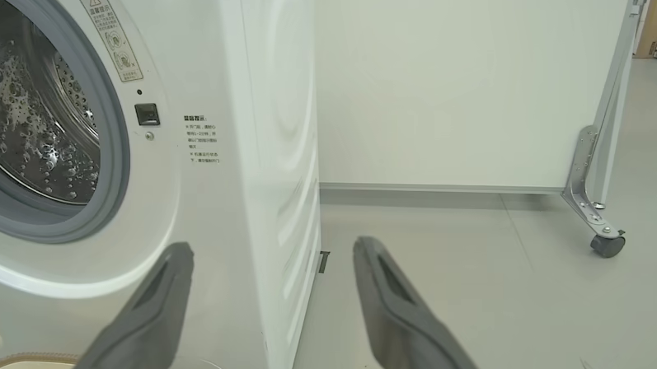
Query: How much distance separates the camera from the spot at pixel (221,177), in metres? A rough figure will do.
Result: Somewhere near 0.38 metres.
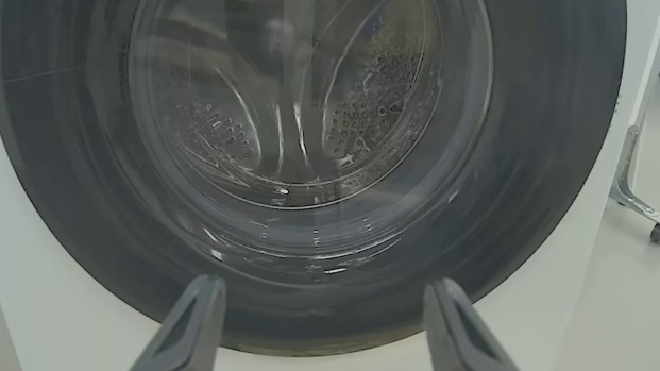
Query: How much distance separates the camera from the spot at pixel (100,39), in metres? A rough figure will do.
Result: Somewhere near 0.38 metres.
